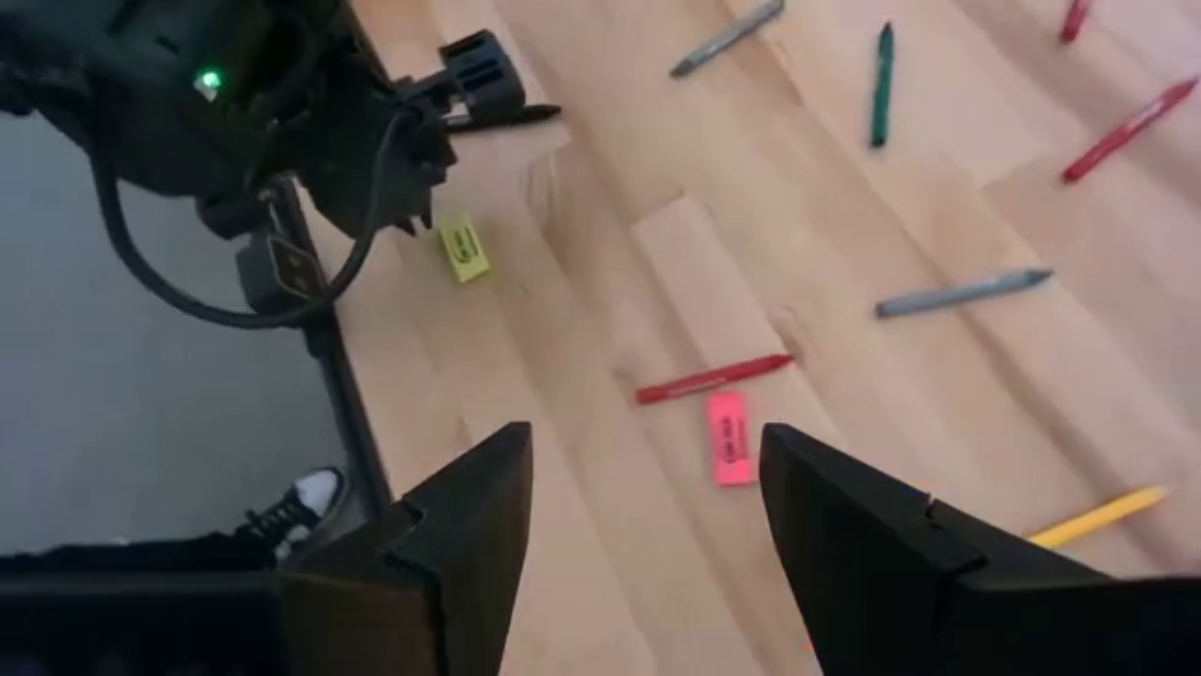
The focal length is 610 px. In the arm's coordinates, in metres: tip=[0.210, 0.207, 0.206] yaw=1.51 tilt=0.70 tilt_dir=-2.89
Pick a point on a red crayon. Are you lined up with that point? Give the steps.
Red crayon: at (1123, 134)
Where the gripper would land if it went straight down: (724, 502)
Gap right in the image ≈ 0.224 m
Gap up in the image ≈ 0.190 m
Image right, in the arm's axes = (cos(yaw), sin(yaw)) = (cos(1.51), sin(1.51)) = (0.061, 0.998)
Image up, in the arm's axes = (-sin(yaw), cos(yaw)) = (-0.998, 0.061)
Move = gap right × image right + gap up × image up = 0.224 × (0.061, 0.998) + 0.190 × (-0.998, 0.061) = (-0.176, 0.235) m
Target = tip + move = (0.210, 0.207) + (-0.176, 0.235) = (0.034, 0.442) m
Length of the move = √((-0.176)² + 0.235²) = 0.294 m
Lined up (within 0.02 m)? 0.294 ≥ 0.02, so no
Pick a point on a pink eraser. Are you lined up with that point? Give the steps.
Pink eraser: at (727, 404)
Where the gripper would land if it went straight down: (724, 502)
Gap right in the image ≈ 0.004 m
Gap up in the image ≈ 0.051 m
Image right, in the arm's axes = (cos(yaw), sin(yaw)) = (cos(1.51), sin(1.51)) = (0.061, 0.998)
Image up, in the arm's axes = (-sin(yaw), cos(yaw)) = (-0.998, 0.061)
Move = gap right × image right + gap up × image up = 0.004 × (0.061, 0.998) + 0.051 × (-0.998, 0.061) = (-0.051, 0.007) m
Target = tip + move = (0.210, 0.207) + (-0.051, 0.007) = (0.159, 0.214) m
Length of the move = √((-0.051)² + 0.007²) = 0.051 m
Lined up (within 0.02 m)? 0.051 ≥ 0.02, so no
